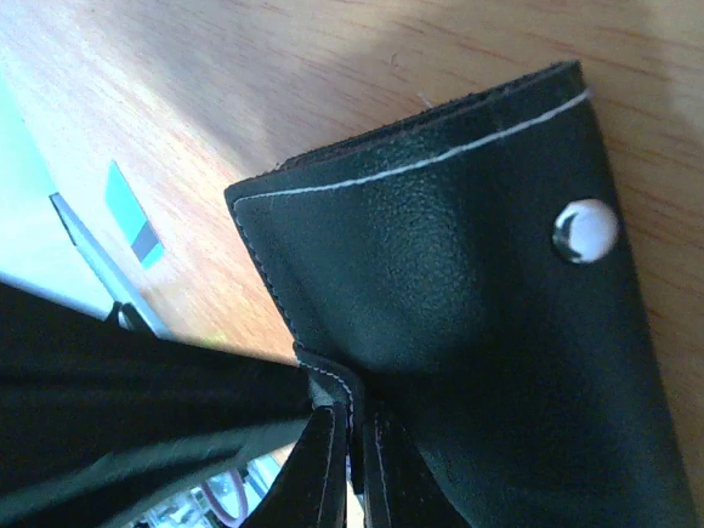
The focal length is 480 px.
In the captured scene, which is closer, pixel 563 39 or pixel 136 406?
pixel 563 39

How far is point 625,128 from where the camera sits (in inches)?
1.99

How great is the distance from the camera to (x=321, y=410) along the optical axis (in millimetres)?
88

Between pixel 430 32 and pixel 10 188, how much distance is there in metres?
0.63

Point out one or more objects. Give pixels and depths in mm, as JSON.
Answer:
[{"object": "silver snap", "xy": [584, 231], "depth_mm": 49}]

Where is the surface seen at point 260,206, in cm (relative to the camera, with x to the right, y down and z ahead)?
(-1.8, -1.1, 9.2)

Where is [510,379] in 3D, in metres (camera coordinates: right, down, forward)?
(0.020, 0.015, 0.061)

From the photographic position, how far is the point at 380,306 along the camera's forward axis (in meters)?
0.07

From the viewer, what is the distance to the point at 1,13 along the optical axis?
281 millimetres

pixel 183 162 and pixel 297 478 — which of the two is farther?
pixel 183 162

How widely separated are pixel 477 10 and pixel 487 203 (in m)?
0.03

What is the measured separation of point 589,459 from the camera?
0.198 feet

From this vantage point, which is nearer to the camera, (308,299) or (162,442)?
(162,442)

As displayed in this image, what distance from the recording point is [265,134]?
110 millimetres

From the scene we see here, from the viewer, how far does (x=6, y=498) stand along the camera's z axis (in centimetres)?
6.3

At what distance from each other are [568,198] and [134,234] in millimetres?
292

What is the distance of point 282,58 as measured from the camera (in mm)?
91

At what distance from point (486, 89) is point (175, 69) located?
10.1 cm
